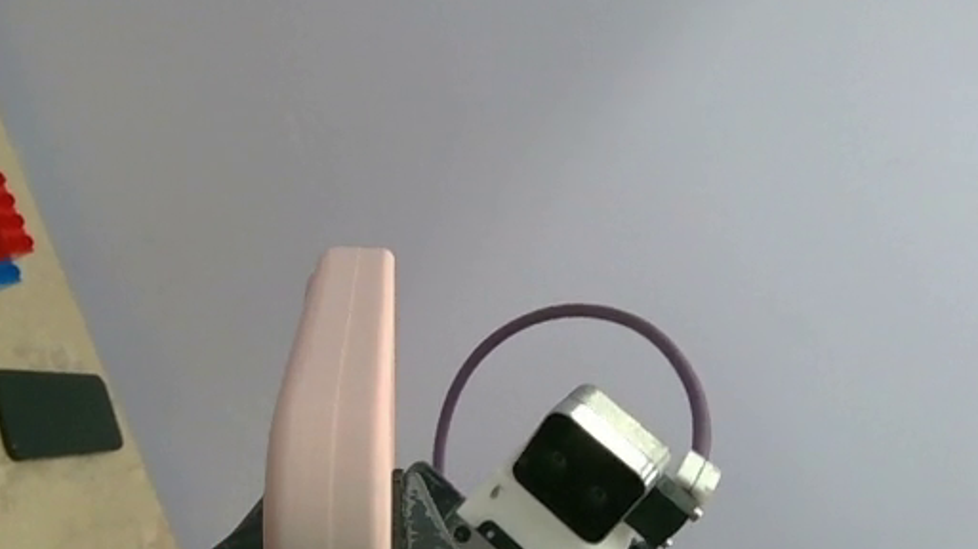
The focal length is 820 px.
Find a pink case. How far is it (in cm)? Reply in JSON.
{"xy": [332, 448], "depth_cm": 8.9}
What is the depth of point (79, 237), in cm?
77.2
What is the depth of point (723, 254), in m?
0.713
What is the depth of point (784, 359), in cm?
71.7
